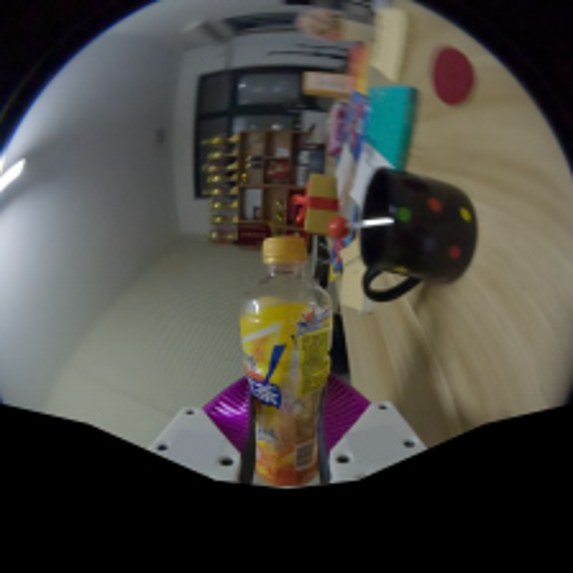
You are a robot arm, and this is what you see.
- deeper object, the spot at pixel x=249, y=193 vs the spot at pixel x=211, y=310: the spot at pixel x=249, y=193
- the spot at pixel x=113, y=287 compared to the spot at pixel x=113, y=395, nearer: the spot at pixel x=113, y=395
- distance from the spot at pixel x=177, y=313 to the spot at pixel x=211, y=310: 1.2 feet
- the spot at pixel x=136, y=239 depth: 8.0 feet
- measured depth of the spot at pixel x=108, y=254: 6.4 feet
